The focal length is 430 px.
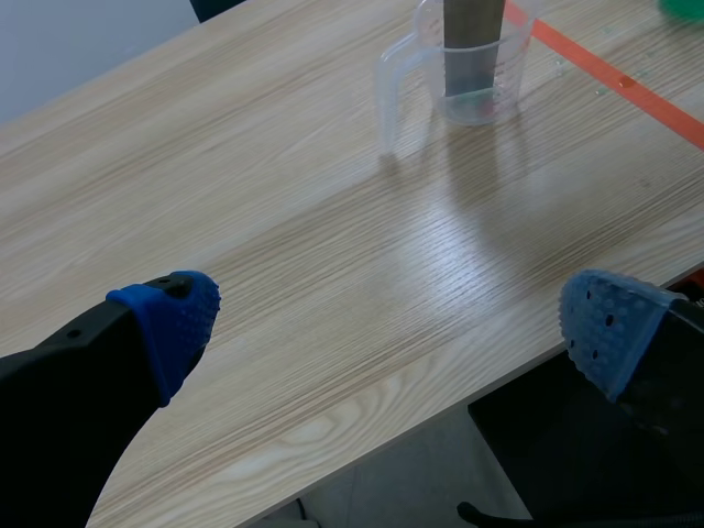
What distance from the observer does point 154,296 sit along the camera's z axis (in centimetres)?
8.9

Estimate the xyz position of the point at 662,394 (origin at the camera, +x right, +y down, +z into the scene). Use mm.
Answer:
(59, 23, 82)

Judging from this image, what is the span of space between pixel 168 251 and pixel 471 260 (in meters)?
0.263

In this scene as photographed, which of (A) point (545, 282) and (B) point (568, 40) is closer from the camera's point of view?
(A) point (545, 282)

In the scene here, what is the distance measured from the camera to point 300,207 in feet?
1.242

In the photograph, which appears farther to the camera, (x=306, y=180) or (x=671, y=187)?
(x=306, y=180)

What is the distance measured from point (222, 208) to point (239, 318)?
119mm

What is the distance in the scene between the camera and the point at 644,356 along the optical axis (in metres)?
0.085

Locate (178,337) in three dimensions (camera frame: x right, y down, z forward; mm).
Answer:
(-39, 14, 96)

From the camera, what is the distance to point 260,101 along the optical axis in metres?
0.467

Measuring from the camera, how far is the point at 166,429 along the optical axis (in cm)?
30.5

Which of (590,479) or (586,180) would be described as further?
(590,479)

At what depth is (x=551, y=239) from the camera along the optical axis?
1.018 feet

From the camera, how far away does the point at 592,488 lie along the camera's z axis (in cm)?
40.8

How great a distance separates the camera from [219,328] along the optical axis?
33.7cm

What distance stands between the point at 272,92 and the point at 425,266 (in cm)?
28.0

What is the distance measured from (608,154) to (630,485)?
304 mm

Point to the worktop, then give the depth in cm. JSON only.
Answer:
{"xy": [329, 275], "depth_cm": 33.8}
